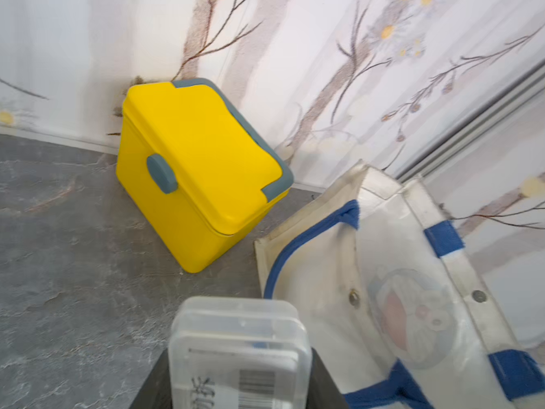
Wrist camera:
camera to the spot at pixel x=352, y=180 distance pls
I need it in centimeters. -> Its depth is about 33.8 cm.
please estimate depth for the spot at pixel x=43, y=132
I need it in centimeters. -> The spot at pixel x=43, y=132 sits about 38.1 cm away.
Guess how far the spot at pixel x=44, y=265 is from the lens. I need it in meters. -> Roughly 0.289 m from the viewpoint.
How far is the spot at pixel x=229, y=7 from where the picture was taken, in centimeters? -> The depth is 36.7 cm.
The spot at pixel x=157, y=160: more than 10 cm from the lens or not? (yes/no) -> Yes.
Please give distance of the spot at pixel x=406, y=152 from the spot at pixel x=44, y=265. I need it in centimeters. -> approx 77.4 cm
